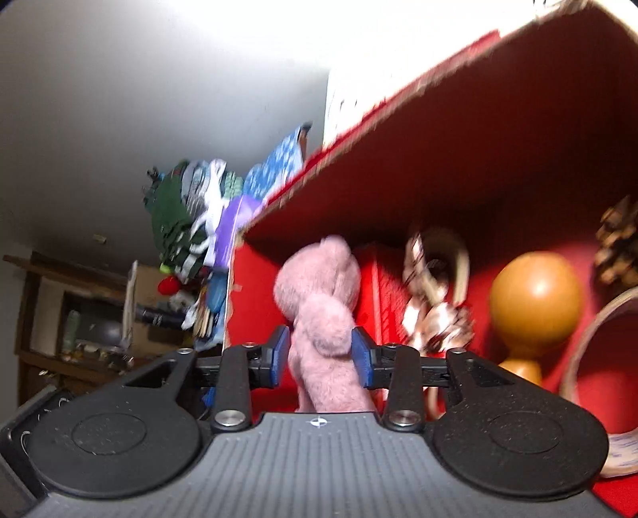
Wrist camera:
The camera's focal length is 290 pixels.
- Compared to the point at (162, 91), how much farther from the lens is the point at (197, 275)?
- Close to 19.3 centimeters.
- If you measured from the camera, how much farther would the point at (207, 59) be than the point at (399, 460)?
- By about 44.4 centimeters.
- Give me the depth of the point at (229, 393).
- 6.4 centimeters.
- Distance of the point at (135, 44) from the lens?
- 41.1 centimeters.
